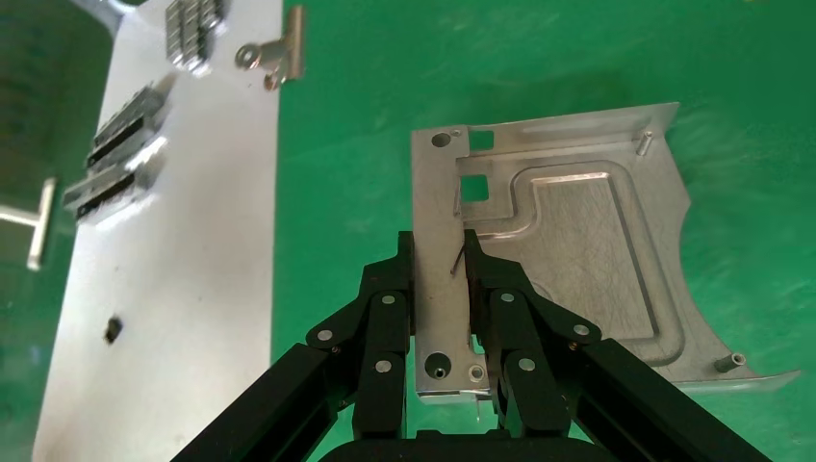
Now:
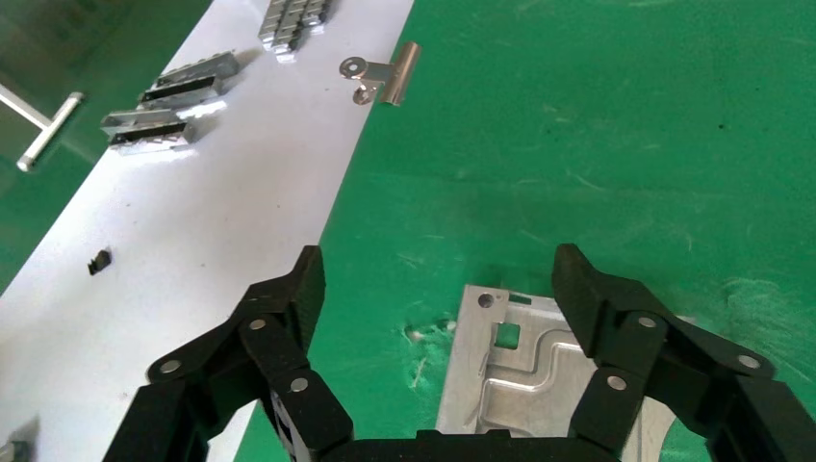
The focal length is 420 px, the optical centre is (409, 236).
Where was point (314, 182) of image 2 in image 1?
[269, 181]
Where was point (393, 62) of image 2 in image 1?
[283, 34]
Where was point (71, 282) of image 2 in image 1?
[97, 356]
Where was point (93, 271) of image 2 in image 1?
[111, 340]
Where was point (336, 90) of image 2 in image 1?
[254, 84]
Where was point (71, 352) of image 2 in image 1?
[121, 417]
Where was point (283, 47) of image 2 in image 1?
[194, 60]
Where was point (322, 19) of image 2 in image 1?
[221, 16]
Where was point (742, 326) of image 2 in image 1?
[687, 169]
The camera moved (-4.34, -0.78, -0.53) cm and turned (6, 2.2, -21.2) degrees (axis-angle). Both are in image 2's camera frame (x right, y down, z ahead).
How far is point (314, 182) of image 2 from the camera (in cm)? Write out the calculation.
In image 1: (269, 181)
Lens distortion: small
Corrected for the turn = (269, 181) rotated by (-6, -2.2, 21.2) degrees = (275, 174)
Shift in x = 275 - 314 = -39 px
Pixels from centre = 275 - 409 = -134 px
Depth = (focal length * move right - pixels from centre * move ahead) / shift = (420 * (-4.34) - (-134) * (-0.53)) / (-39) = (-1822.8 - 71.02) / (-39) = -1893.82 / (-39) = 48.6 cm
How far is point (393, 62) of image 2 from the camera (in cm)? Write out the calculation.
In image 1: (283, 34)
Lens distortion: small
Corrected for the turn = (283, 34) rotated by (-6, -2.2, 21.2) degrees = (343, 51)
Shift in x = 343 - 393 = -50 px
Pixels from centre = 343 - 409 = -66 px
Depth = (focal length * move right - pixels from centre * move ahead) / shift = (420 * (-4.34) - (-66) * (-0.53)) / (-50) = (-1822.8 - 34.98) / (-50) = -1857.78 / (-50) = 37.2 cm
